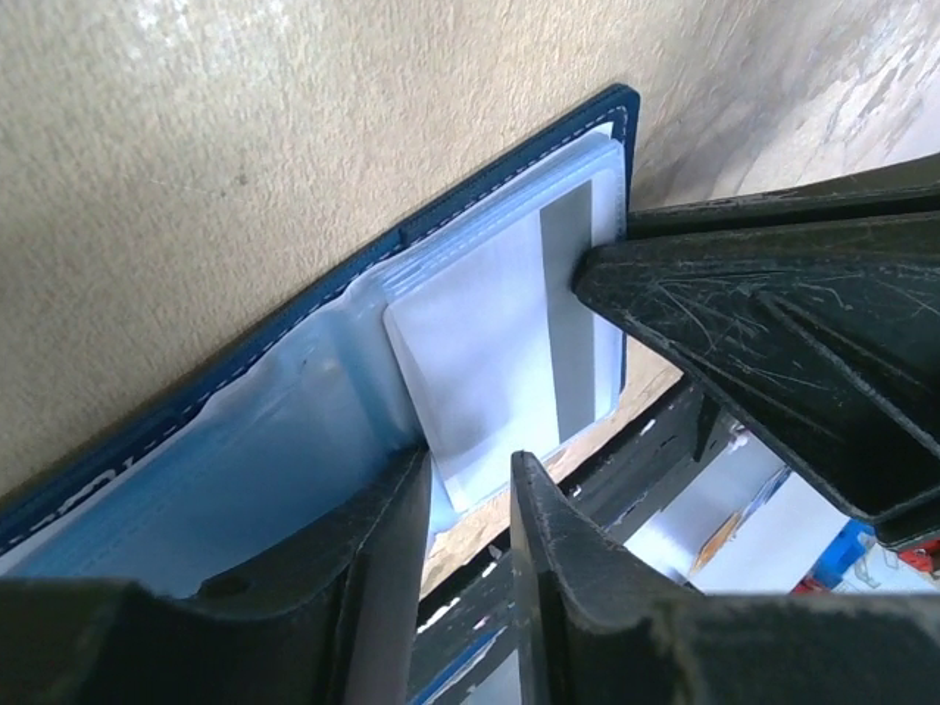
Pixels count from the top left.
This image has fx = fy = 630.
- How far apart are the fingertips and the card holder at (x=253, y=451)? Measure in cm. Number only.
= 5.4
